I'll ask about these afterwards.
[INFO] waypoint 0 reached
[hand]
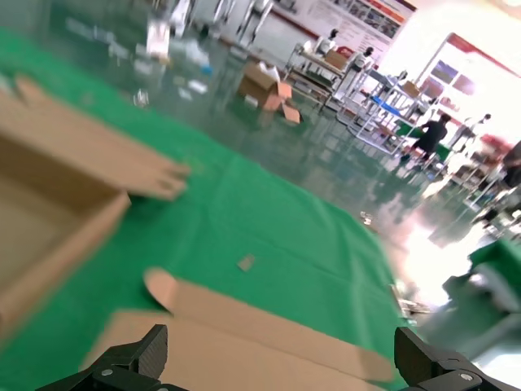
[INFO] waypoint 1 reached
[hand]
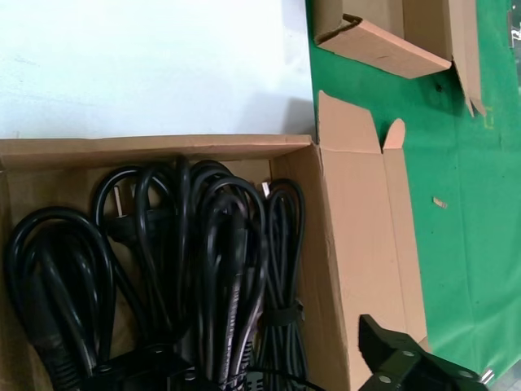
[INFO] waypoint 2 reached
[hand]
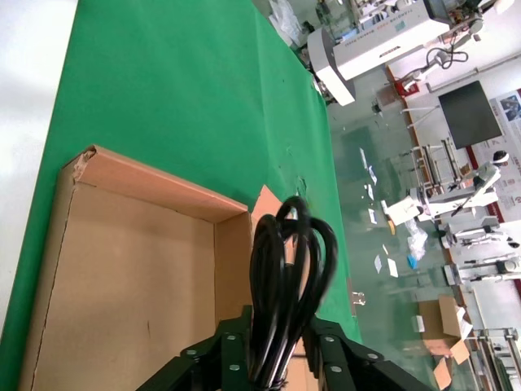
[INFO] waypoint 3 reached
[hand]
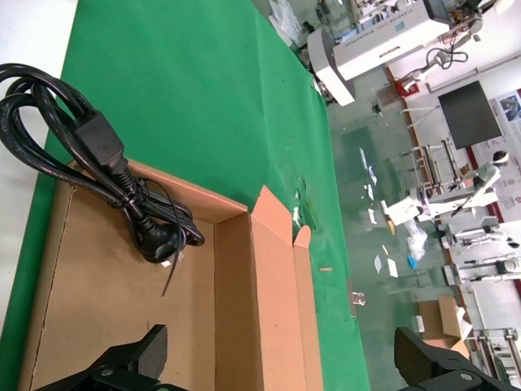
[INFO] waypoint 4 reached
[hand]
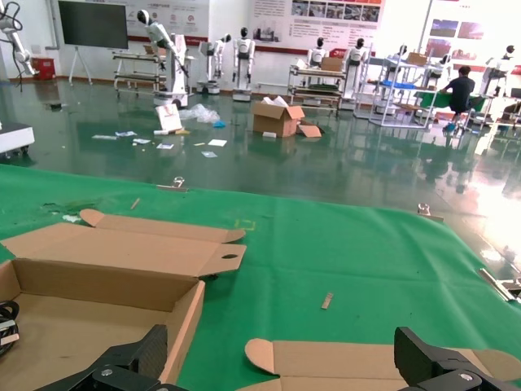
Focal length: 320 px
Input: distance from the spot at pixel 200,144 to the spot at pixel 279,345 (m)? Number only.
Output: 3.54
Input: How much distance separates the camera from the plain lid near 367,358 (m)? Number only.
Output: 0.36
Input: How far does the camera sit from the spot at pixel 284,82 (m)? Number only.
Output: 6.13
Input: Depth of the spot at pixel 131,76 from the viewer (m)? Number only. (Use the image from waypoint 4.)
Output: 5.71
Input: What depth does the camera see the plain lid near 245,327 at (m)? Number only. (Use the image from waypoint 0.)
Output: 0.34
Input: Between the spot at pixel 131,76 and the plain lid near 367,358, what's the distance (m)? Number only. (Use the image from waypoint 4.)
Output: 6.36
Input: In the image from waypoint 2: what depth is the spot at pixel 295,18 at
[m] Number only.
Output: 2.91
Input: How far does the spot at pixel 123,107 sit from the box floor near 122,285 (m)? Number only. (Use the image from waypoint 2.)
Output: 0.17
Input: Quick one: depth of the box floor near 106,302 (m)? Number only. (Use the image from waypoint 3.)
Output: 0.25
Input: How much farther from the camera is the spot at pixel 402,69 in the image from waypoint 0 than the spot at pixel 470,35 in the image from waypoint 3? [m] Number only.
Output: 3.08
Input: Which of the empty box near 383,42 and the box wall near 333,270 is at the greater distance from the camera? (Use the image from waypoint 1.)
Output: empty box
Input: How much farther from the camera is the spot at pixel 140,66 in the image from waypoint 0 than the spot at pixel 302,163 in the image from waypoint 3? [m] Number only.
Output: 2.64
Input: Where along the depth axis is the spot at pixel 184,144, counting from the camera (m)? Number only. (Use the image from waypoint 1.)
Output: 0.16
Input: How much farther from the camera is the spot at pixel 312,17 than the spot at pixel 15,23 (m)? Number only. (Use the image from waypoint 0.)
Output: 3.03
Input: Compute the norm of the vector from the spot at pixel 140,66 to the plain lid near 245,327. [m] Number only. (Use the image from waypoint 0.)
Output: 3.50
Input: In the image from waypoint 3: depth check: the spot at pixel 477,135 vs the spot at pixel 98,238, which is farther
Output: spot at pixel 477,135
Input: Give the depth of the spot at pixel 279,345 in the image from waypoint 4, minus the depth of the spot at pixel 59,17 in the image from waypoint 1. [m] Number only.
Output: 0.18
